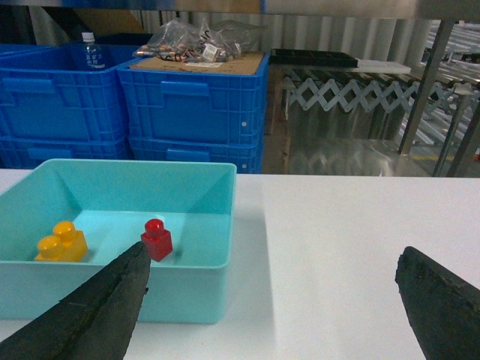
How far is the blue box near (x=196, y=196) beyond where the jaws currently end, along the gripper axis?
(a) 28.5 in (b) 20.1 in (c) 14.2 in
(c) 14.2 in
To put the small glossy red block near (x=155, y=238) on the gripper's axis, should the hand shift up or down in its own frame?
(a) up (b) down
(b) down
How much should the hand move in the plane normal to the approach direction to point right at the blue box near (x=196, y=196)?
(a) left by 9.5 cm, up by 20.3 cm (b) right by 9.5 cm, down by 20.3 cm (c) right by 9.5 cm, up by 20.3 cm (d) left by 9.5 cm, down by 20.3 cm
(d) left by 9.5 cm, down by 20.3 cm
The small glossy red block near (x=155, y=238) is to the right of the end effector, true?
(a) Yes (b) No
(b) No
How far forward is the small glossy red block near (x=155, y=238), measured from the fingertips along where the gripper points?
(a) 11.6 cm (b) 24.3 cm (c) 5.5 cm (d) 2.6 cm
(b) 24.3 cm
